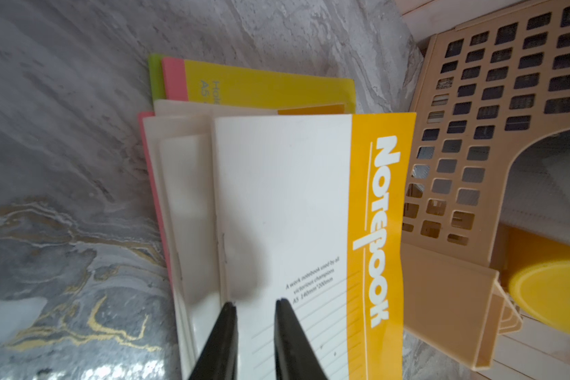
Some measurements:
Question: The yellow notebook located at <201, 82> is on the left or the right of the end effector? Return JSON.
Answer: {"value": "left"}

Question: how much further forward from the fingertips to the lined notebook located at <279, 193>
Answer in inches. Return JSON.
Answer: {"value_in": 1.1}

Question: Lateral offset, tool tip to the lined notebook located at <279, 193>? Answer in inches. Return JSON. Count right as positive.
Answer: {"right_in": 0.4}

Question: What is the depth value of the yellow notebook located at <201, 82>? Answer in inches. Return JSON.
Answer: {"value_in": 4.5}

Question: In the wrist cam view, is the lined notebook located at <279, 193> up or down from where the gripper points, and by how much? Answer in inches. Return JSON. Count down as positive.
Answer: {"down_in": -1.4}

